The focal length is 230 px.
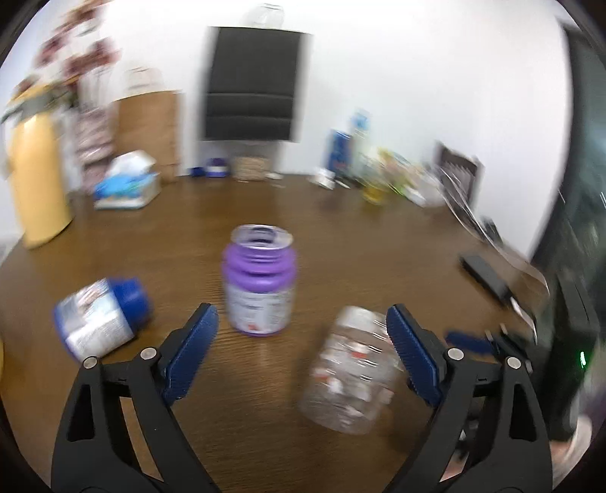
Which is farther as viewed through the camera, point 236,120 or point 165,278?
point 236,120

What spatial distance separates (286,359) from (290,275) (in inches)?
3.23

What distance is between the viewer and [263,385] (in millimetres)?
174

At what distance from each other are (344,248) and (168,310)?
0.948 feet

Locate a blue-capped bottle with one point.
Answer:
(102, 314)

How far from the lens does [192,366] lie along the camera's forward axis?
7.6cm

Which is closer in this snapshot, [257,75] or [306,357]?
[306,357]

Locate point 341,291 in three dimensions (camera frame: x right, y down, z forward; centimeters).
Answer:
(5.4, 6.6, 29.9)

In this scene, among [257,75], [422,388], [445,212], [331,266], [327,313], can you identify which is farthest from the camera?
[445,212]

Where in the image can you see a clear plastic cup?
(350, 373)

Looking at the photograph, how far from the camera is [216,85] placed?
461 millimetres

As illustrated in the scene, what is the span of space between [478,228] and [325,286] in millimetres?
623

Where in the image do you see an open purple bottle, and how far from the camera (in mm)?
[260, 280], 190 mm

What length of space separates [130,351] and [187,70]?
0.703 m

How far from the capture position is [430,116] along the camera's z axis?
848 millimetres

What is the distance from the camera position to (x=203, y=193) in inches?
20.95

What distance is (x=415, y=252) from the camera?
424 millimetres

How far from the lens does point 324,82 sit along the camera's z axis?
0.647m

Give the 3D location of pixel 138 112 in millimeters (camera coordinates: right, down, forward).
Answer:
(-451, -358, 456)

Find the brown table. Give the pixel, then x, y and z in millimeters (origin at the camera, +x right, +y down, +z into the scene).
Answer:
[341,247], at (69, 10, 399)

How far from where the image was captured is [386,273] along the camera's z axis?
1.144ft
